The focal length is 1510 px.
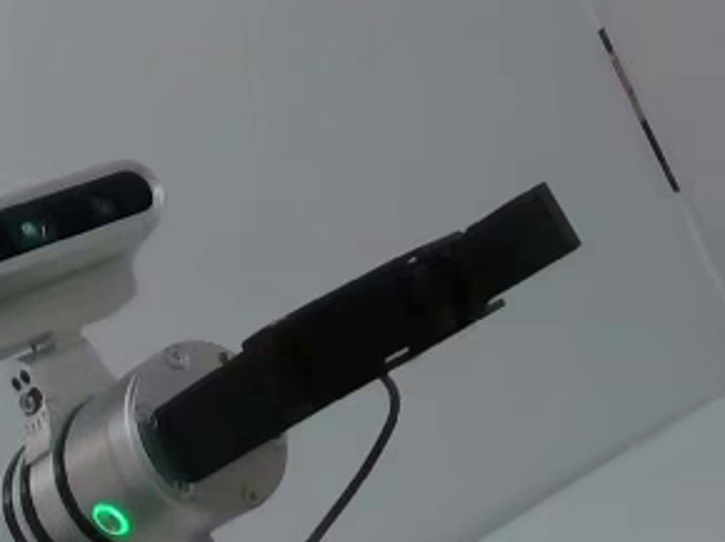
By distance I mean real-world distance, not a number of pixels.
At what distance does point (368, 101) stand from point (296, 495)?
0.806ft

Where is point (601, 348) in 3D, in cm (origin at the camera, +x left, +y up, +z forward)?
(-15.3, -5.0, 97.3)

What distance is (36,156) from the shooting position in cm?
87.6

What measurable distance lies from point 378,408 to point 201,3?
0.266 metres

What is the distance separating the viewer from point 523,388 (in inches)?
37.78

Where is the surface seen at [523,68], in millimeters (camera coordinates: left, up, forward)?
(-100, 126, 956)

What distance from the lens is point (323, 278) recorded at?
3.029 ft

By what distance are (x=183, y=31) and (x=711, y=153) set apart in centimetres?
32.3

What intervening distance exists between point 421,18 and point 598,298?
21.0 centimetres

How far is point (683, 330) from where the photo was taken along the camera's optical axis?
0.988 m

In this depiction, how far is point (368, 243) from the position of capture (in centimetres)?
93.1

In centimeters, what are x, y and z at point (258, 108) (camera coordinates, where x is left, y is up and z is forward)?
(6.2, 9.7, 91.1)

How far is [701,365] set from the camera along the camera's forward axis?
99.2cm

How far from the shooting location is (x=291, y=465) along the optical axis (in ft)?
3.018

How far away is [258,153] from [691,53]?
0.848 feet

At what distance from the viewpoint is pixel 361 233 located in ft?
3.049

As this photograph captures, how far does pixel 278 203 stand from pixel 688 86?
252 mm

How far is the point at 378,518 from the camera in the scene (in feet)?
3.067
